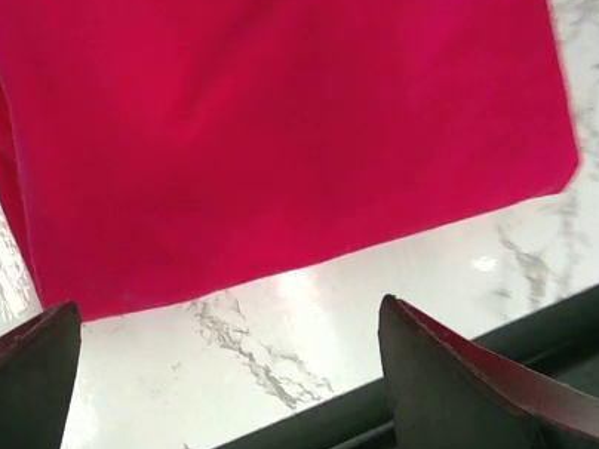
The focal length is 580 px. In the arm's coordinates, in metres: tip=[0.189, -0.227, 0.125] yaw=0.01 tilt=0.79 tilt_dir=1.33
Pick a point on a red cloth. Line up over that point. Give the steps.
Red cloth: at (223, 86)
Spot straight below the gripper: (177, 266)
Offset right in the image: about 0.019 m
Offset up in the image: about 0.070 m
Image right, in the arm's axes = (cos(yaw), sin(yaw)) = (cos(0.01), sin(0.01)) = (1.000, 0.010)
Image up, in the arm's axes = (-sin(yaw), cos(yaw)) = (-0.010, 1.000)
Move = offset right * image right + offset up * image up = 0.019 * (1.000, 0.010) + 0.070 * (-0.010, 1.000) = (0.018, 0.070) m
Goal = tip + move = (0.189, -0.227) + (0.018, 0.070) = (0.207, -0.157) m
Distance to move = sqrt(0.018^2 + 0.070^2) = 0.072 m
Already lined up (within 0.02 m)? 0.072 >= 0.02, so no
